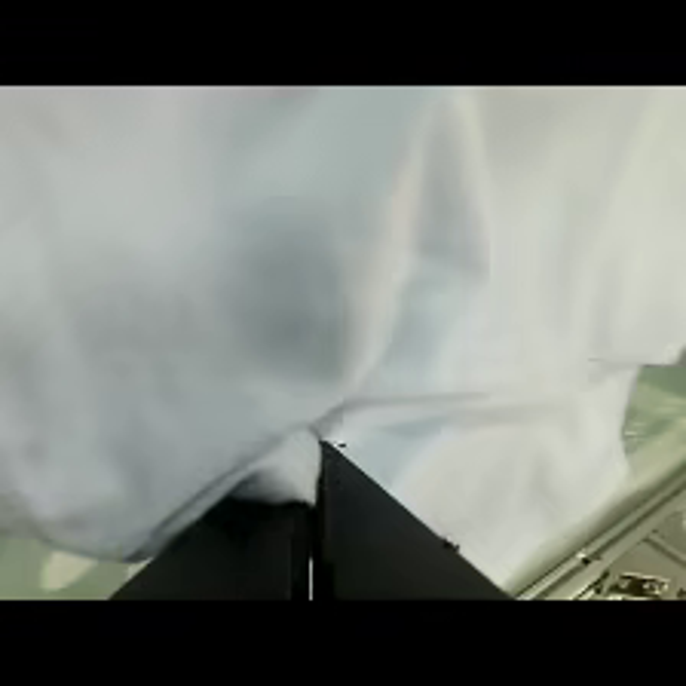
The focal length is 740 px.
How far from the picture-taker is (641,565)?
0.388m

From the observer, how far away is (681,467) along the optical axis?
0.421m

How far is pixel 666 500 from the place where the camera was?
1.357 feet

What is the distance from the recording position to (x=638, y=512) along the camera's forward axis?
404 millimetres
